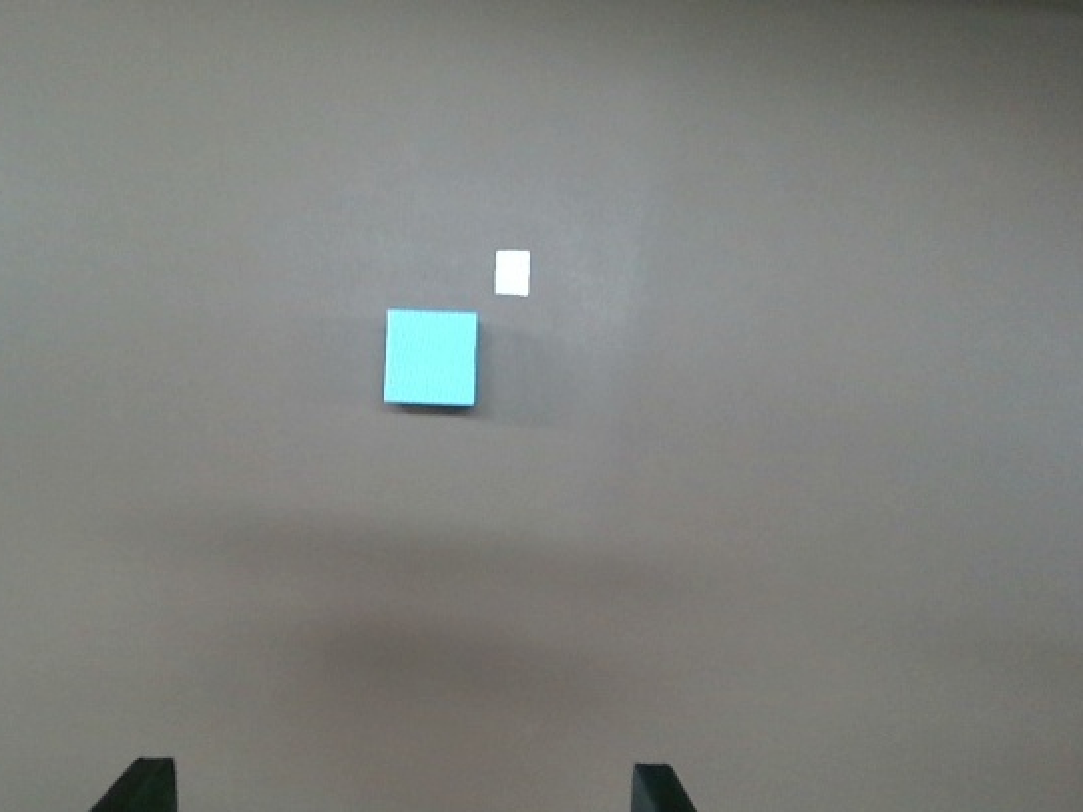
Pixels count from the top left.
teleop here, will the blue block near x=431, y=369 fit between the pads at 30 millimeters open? No.
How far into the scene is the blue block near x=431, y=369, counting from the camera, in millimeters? The depth is 532 millimeters.
